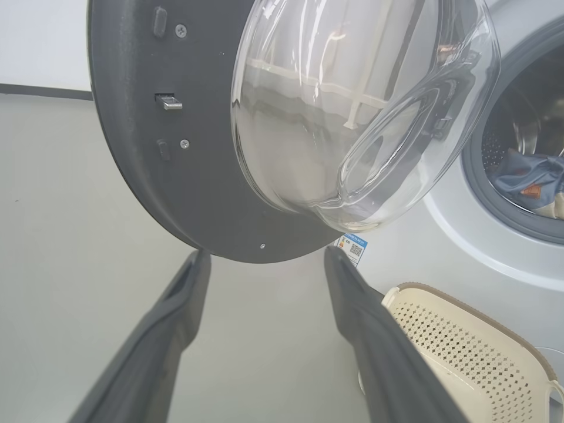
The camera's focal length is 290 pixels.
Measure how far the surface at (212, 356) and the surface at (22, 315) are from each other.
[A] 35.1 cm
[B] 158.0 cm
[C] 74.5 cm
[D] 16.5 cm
A

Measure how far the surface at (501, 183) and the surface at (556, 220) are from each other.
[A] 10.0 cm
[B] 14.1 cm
A

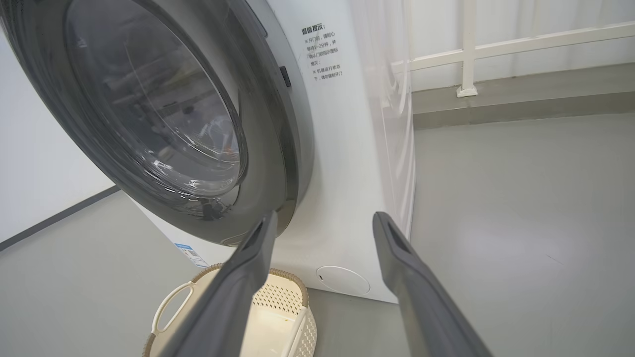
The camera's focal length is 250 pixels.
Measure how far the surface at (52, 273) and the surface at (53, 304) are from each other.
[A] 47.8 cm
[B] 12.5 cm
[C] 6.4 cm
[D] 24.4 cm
D

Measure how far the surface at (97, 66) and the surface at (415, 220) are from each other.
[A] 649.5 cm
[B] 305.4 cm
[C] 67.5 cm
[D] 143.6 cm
C

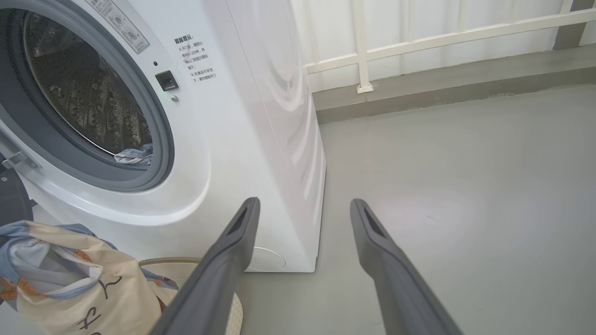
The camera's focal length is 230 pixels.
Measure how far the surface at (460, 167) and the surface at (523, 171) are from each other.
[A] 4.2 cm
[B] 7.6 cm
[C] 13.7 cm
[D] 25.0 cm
C

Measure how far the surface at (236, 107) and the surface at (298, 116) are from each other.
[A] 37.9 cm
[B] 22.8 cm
B

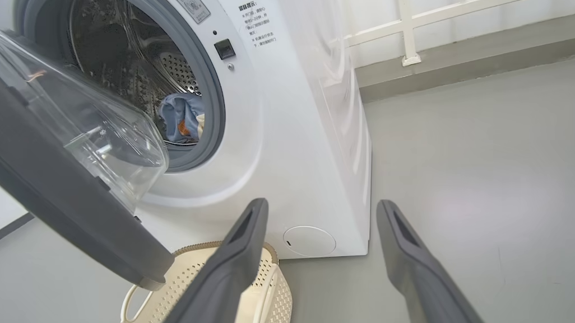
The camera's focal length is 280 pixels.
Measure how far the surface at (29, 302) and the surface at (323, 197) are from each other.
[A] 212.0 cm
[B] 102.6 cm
B

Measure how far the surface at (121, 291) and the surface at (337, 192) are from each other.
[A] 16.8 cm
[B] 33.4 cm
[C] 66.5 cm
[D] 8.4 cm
C

